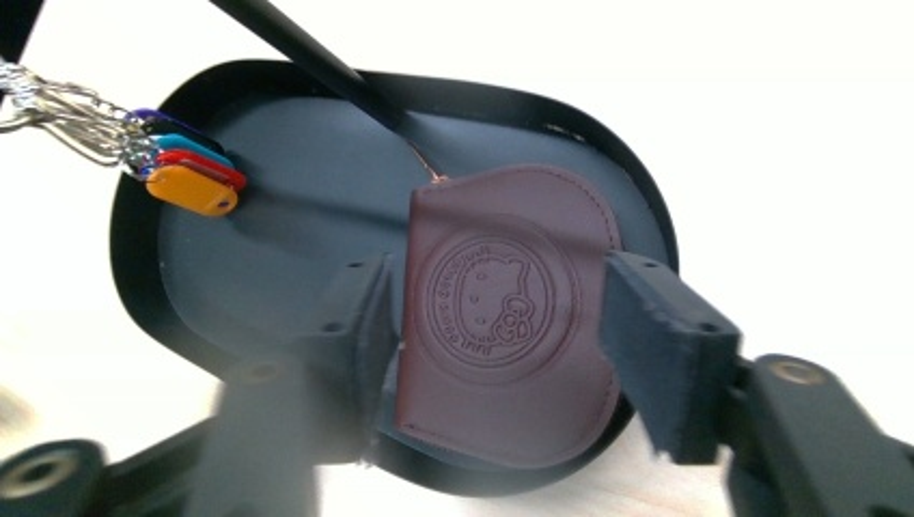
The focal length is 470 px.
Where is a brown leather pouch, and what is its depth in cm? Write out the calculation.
Position in the image: (505, 382)
Edge pixels: (506, 466), (510, 169)
Apparent span = sqrt((510 - 506)^2 + (466 - 169)^2) = 297 px
Real span: about 10.7 cm
Depth = focal length * real span / apparent span = 470 * 10.7 / 297 = 16.9 cm
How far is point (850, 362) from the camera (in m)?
0.151
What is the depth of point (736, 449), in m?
0.070
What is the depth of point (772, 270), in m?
0.164
